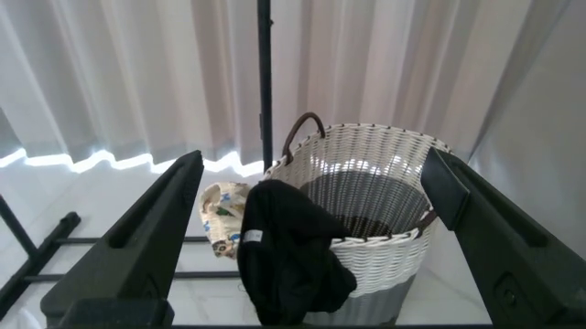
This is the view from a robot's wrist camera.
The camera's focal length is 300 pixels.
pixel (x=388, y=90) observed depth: 113.9 centimeters.
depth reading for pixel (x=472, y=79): 109.3 centimeters.
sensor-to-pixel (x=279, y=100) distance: 115.5 centimeters.
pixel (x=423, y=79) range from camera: 111.6 centimeters.
